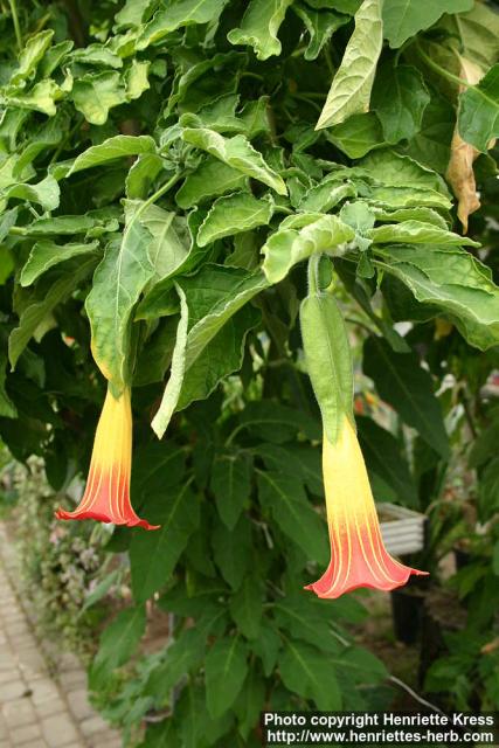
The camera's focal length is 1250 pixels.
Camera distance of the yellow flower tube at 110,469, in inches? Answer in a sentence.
In this image, the depth of the yellow flower tube at 110,469 is roughly 35.4 in.
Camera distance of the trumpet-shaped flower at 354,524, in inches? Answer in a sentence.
In this image, the depth of the trumpet-shaped flower at 354,524 is roughly 32.7 in.
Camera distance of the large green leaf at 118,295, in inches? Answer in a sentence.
In this image, the depth of the large green leaf at 118,295 is roughly 33.6 in.
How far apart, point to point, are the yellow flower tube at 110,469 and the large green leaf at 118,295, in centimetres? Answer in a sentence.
Measured in 3D, the distance from the yellow flower tube at 110,469 to the large green leaf at 118,295 is 13.1 cm.
